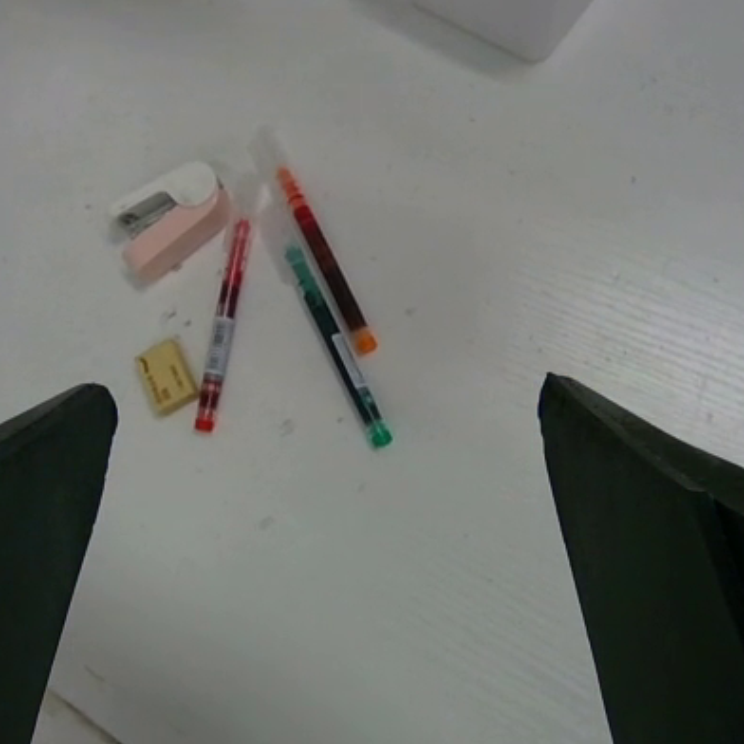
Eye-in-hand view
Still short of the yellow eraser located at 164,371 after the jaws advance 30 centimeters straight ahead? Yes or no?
no
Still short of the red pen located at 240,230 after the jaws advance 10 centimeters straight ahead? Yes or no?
yes
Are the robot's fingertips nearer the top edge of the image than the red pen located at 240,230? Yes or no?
no
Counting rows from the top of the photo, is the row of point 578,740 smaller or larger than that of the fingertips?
larger
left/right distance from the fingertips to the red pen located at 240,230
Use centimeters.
5.3 left
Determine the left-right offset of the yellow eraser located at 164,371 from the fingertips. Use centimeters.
8.8 left
